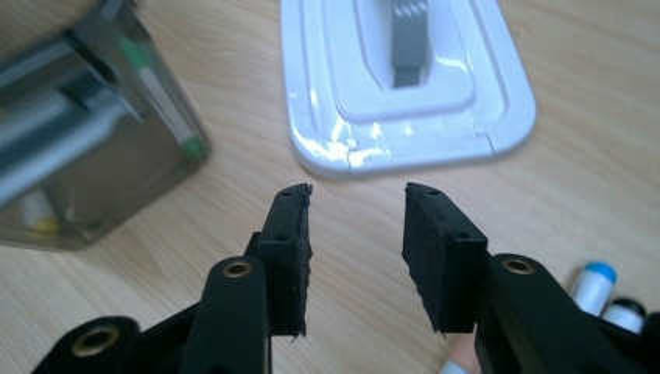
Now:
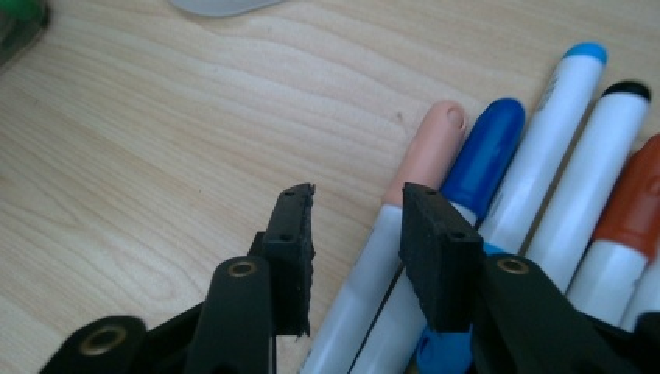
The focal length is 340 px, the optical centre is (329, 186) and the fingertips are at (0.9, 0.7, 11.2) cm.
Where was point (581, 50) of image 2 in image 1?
[597, 269]
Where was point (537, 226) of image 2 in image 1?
out of view
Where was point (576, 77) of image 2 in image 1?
[593, 290]
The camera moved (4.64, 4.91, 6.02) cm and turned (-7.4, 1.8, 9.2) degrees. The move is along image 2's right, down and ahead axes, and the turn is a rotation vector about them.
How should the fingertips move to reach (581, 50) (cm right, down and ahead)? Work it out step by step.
In image 1: (597, 269)
Lens distortion: small
Corrected for the turn = (597, 269) rotated by (7.4, -1.8, -9.2) degrees = (582, 181)
Disparity in y = 181 - 50 = 131 px
Pixels from centre = 181 - 186 = -5 px
Depth = (focal length · move down - pixels from centre · move ahead) / disparity = (340 · 4.91 - (-5) · 6.02) / 131 = (1669.4 - (-30.1)) / 131 = 1699.5 / 131 = 13.0 cm
Right of the camera ≈ 9.8 cm
Down from the camera ≈ -5.3 cm
Offset = (right, down, depth) - fingertips = (9.8, -5.3, 13.0) - (0.9, 0.7, 11.2) = (8.9, -6.0, 1.8) cm
Would closing now pinch that exact spot? no
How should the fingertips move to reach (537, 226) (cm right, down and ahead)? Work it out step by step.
In image 1: out of view, so can't triangulate
Depth by eye ≈ 12.4 cm
Right of the camera = (x - centre x) · depth / focal length = (537 - 329) · 12.4 / 340 = 7.6 cm
Down from the camera = (y - centre y) · depth / focal length = (226 - 186) · 12.4 / 340 = 1.5 cm
Offset = (right, down, depth) - fingertips = (7.6, 1.5, 12.4) - (0.9, 0.7, 11.2) = (6.7, 0.8, 1.2) cm
Would closing now pinch that exact spot? no
